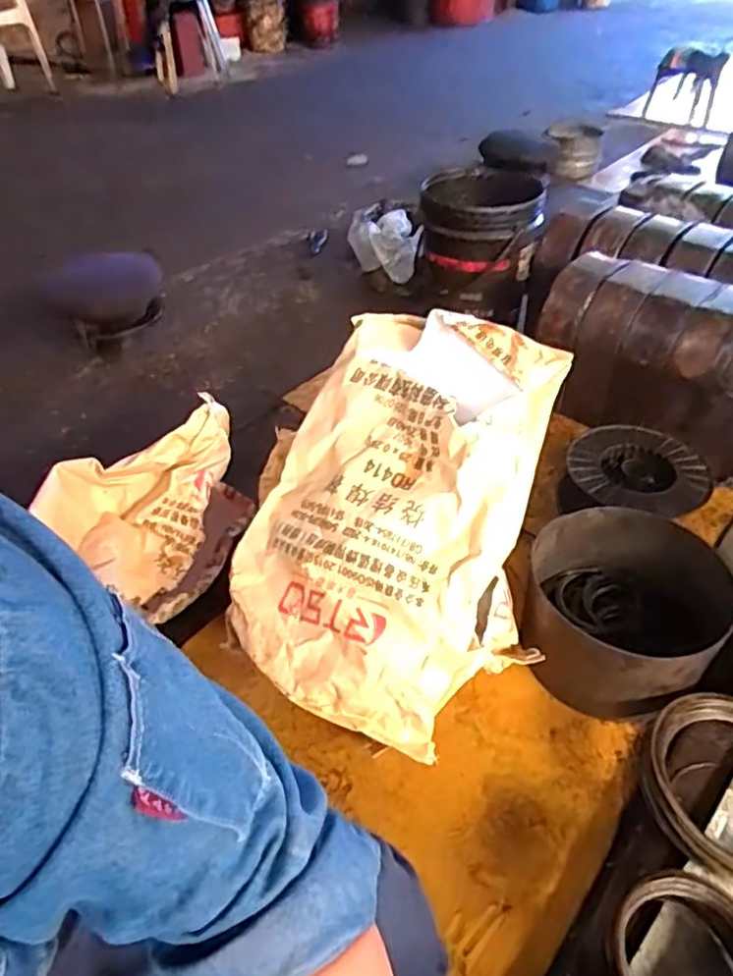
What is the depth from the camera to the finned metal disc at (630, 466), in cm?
110.1
